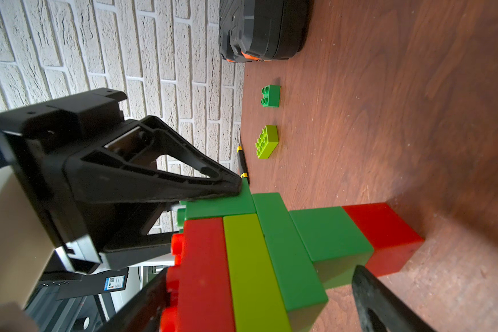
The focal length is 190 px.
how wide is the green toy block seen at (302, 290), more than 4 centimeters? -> no
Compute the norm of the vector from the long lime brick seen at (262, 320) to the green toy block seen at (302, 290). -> 2.0 centimeters
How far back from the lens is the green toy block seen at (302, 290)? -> 7.8 centimeters
